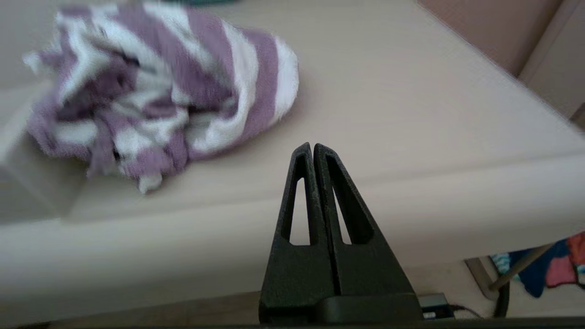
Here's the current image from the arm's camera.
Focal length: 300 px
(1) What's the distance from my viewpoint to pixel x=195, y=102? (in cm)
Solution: about 22.2 cm
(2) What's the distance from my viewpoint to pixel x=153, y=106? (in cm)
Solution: about 21.8 cm
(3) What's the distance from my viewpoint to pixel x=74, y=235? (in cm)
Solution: about 19.0 cm
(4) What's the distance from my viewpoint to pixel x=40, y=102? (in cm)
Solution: about 17.2 cm
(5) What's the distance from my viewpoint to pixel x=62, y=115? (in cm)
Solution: about 18.3 cm
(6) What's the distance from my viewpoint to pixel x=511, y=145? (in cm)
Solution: about 22.2 cm
